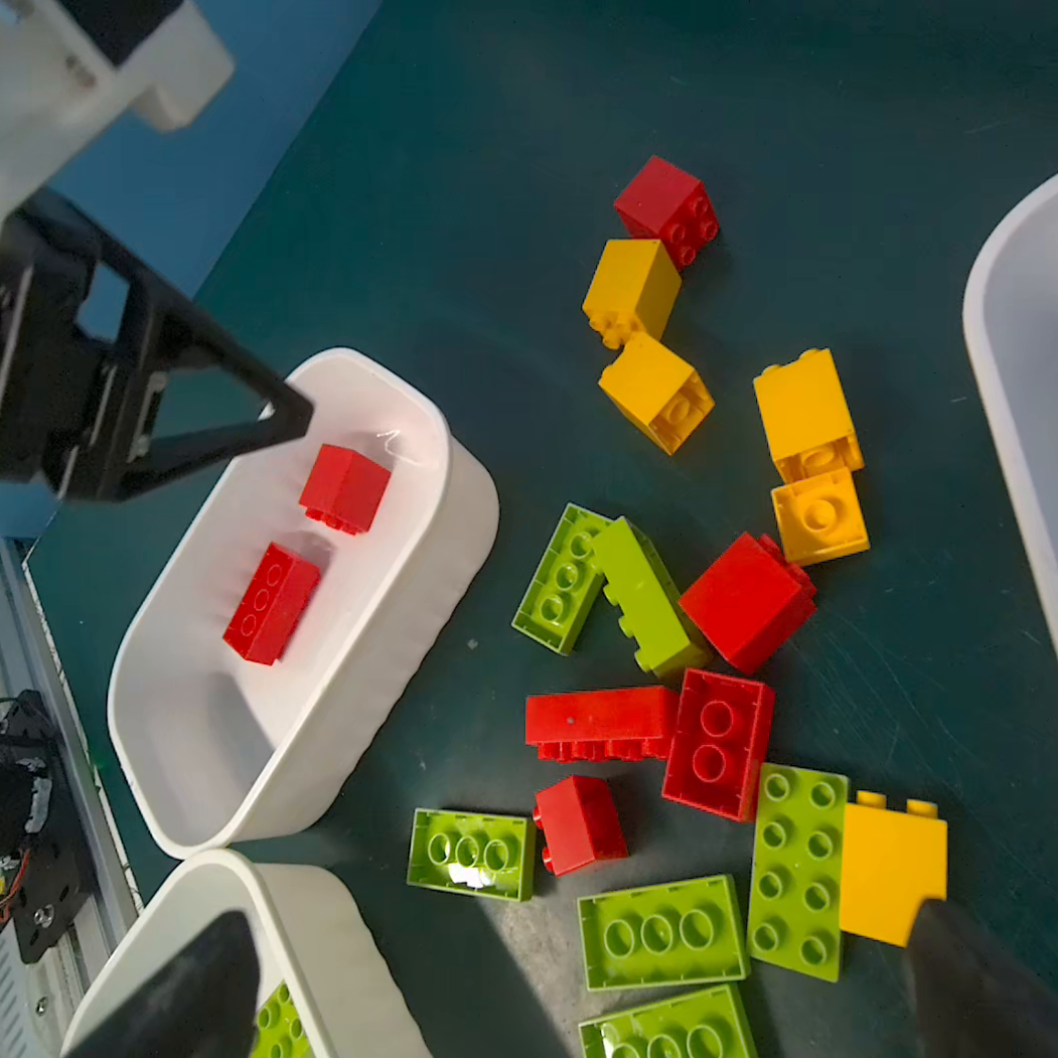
Okay, the lime green lego at column 672, row 1054 versus the lime oblong brick at column 471, row 849: which one's closer to the camera? -> the lime green lego
What's the depth of the yellow lego at column 799, row 392 in this frame in millimeters? Roughly is fine. Spell it out. -> two hundred seventy-six millimetres
